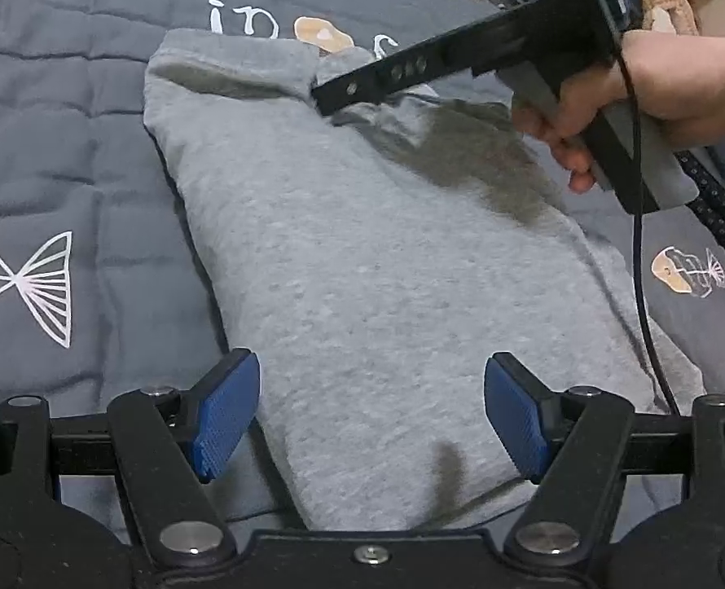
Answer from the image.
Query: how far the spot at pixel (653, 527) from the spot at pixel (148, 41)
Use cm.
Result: about 38 cm
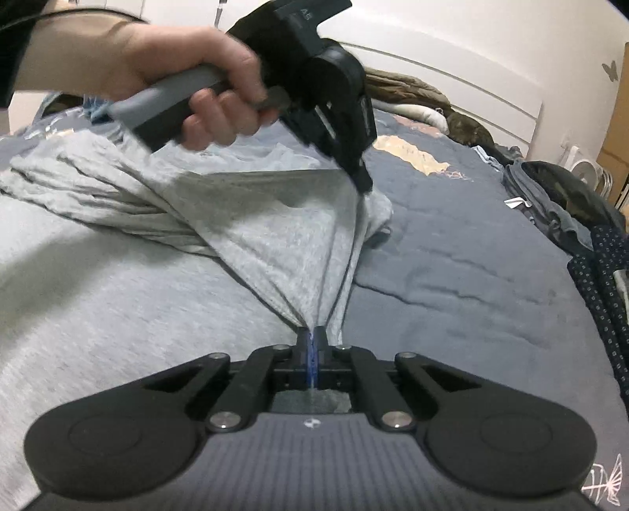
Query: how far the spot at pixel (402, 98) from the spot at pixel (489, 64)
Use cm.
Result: about 62 cm
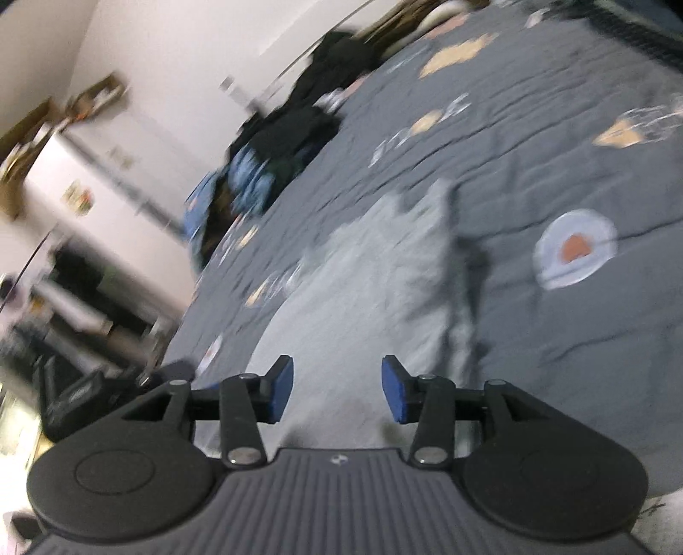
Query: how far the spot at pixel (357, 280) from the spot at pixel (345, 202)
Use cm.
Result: about 25 cm
